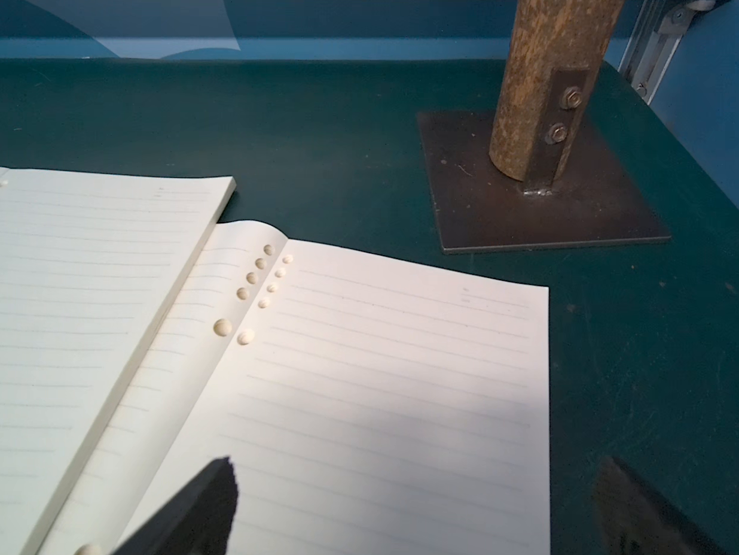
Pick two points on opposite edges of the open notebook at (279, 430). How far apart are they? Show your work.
Actual span ≈ 19.0 cm
Edge pixels: (106, 430), (547, 430)
Span in pixels = 547 - 106 = 441 px
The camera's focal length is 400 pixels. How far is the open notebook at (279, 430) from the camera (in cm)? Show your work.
Distance = focal length * actual span / span in pixels = 400 * 19.0 / 441 = 17.2 cm
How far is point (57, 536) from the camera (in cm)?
14.4
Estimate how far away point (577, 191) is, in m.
0.286
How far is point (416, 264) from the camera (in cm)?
23.9
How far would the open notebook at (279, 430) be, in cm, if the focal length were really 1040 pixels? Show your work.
Distance = focal length * actual span / span in pixels = 1040 * 19.0 / 441 = 44.8 cm
